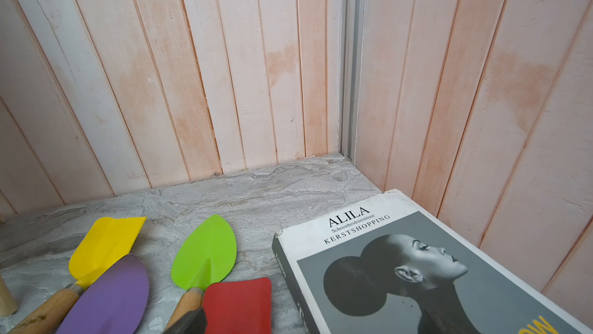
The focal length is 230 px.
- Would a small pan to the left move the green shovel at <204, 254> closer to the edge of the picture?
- No
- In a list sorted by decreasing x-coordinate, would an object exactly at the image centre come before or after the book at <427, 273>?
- After
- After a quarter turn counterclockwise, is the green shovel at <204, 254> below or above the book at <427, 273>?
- Below
